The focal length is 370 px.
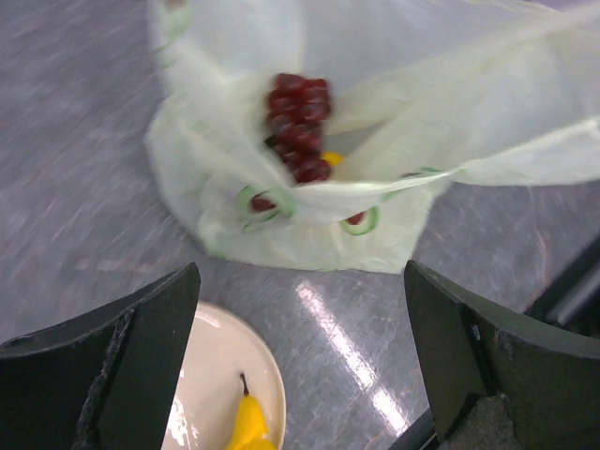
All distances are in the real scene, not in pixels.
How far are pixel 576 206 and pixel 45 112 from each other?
0.67 m

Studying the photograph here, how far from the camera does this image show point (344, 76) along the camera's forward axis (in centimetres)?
35.3

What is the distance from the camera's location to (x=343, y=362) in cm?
38.7

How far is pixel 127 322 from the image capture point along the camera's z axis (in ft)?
0.29

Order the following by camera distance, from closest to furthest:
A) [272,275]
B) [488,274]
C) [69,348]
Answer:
[69,348]
[272,275]
[488,274]

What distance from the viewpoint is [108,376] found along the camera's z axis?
8.0 centimetres

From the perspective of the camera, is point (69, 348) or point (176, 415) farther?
point (176, 415)

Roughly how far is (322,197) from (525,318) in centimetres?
13.8

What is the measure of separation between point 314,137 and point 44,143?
277mm

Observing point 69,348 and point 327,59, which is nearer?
point 69,348

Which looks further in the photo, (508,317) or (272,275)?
(272,275)

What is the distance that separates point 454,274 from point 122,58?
455mm

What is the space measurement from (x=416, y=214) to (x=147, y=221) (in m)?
0.27

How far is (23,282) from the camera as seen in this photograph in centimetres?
33.3

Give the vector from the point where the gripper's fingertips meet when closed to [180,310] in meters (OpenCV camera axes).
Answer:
(-0.041, 0.011, -0.023)

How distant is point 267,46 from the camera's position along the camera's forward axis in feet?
1.00

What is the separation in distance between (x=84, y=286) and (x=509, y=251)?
488mm

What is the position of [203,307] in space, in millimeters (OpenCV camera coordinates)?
(-98, 79, 353)

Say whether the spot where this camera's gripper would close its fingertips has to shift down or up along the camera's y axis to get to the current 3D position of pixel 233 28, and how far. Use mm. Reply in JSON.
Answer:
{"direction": "up", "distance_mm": 168}

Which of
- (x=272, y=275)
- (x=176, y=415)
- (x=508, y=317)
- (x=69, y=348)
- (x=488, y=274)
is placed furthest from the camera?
(x=488, y=274)

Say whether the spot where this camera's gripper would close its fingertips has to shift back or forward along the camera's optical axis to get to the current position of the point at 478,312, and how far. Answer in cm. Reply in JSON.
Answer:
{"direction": "back", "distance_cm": 5.8}

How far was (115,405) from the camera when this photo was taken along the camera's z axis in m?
0.08

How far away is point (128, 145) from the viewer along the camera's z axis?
1.258ft

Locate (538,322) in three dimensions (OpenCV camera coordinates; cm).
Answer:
(5.6, 2.3, 8.8)

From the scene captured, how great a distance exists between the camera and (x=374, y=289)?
1.355 feet

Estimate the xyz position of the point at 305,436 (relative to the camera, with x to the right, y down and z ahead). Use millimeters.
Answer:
(0, 208, 361)

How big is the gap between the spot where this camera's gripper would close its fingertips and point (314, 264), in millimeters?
230
